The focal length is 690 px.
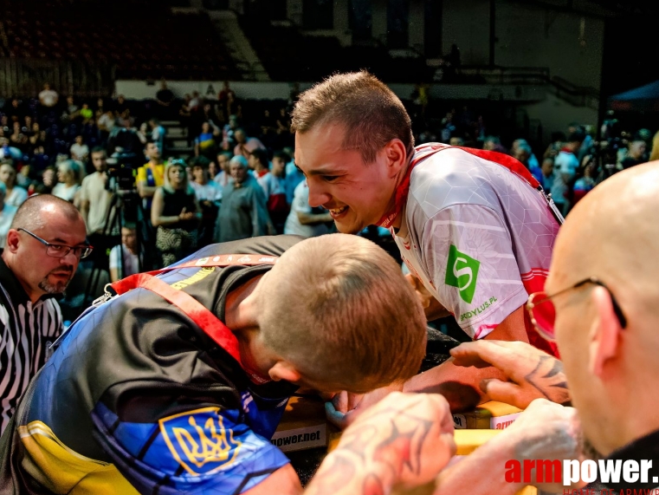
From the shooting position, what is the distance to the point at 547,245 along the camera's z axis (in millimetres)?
1713

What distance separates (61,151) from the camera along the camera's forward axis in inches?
415

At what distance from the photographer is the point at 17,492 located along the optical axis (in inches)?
47.2

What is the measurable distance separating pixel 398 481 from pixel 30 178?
26.2 ft

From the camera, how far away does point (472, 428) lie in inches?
54.9

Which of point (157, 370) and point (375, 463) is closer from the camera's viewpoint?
point (375, 463)

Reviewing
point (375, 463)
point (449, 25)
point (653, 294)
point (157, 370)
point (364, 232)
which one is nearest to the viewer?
point (653, 294)

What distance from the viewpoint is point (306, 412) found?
1.48 m

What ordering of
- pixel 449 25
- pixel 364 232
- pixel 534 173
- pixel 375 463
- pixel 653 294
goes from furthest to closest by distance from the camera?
pixel 449 25, pixel 534 173, pixel 364 232, pixel 375 463, pixel 653 294

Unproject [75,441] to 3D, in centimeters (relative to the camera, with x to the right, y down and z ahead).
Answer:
(-41, 31, 110)

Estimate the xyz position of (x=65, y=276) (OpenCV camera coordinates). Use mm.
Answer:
(-965, 104, 2503)

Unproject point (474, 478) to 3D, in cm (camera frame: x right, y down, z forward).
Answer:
(22, 36, 106)

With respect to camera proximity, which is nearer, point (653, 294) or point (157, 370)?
point (653, 294)

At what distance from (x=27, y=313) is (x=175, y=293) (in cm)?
149

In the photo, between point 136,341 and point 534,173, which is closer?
point 136,341

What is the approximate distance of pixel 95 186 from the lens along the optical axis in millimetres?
6460

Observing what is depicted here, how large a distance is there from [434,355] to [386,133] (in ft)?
2.03

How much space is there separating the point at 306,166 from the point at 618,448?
1166mm

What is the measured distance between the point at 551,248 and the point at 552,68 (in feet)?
46.0

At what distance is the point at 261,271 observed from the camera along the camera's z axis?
127 centimetres

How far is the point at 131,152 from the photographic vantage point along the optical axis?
16.5 feet

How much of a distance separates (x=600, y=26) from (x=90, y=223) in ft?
32.4

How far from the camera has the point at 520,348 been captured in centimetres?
144
